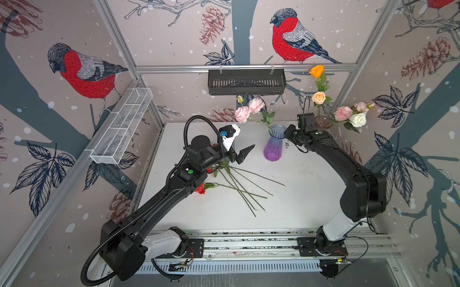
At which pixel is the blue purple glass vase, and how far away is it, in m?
(273, 150), 1.095 m
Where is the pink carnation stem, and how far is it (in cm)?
(343, 113), 82.9 cm
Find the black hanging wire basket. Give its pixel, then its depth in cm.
(232, 83), 109.7 cm
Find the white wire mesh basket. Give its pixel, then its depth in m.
(134, 103), 0.919 m
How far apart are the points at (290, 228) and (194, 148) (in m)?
0.619
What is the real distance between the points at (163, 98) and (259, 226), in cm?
95.6
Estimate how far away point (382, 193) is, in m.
0.470
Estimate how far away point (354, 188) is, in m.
0.453
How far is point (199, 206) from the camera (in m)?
0.875
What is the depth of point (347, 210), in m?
0.499
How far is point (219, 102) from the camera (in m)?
1.177
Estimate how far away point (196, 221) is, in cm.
82.4
